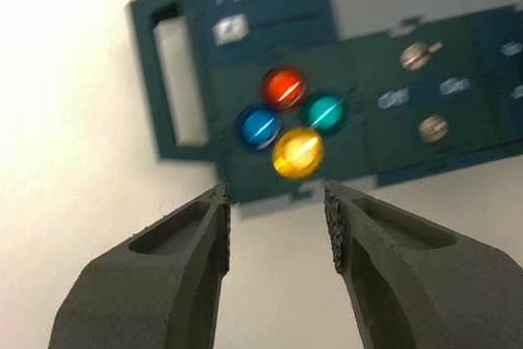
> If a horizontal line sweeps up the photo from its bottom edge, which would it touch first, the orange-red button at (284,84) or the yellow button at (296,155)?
The yellow button
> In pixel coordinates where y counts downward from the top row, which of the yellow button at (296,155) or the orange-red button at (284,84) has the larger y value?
The yellow button
